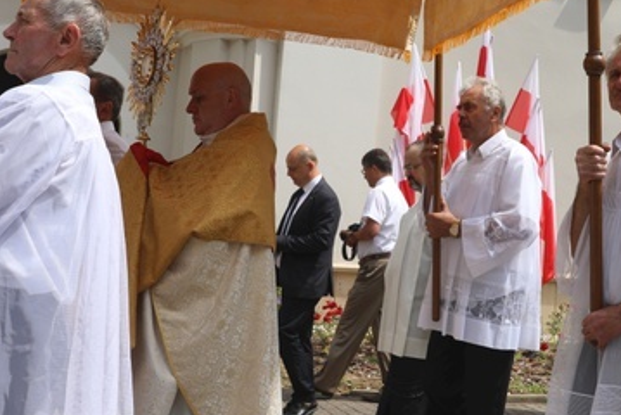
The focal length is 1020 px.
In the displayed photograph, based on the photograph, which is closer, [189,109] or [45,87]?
[45,87]

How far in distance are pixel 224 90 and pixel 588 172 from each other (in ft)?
5.42

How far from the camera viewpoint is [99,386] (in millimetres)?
3082

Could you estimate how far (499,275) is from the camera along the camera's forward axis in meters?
5.23

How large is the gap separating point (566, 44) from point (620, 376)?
11466 mm

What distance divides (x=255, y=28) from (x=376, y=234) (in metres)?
2.92

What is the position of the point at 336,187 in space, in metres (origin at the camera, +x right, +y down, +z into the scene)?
(0.33, -0.25, 12.76)

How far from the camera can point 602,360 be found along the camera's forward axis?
3459 mm

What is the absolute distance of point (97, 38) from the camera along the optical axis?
326cm

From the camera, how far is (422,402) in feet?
19.6

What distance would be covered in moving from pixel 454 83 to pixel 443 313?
27.8ft

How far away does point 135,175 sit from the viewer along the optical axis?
14.0 feet

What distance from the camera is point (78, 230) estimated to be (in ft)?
9.97

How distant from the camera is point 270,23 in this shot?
5928 mm

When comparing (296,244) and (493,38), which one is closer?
(296,244)

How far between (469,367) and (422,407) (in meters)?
0.91

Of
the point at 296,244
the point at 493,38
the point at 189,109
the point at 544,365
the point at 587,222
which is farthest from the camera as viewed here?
the point at 493,38

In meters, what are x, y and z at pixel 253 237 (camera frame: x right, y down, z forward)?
(-0.23, 0.12, 4.22)

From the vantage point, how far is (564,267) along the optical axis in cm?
383

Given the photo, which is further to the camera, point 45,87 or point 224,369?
point 224,369

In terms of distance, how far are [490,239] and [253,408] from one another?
5.41ft

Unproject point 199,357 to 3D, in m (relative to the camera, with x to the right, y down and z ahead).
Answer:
(-0.44, 0.60, 4.16)

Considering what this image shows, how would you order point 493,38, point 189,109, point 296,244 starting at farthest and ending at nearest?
point 493,38 > point 296,244 > point 189,109
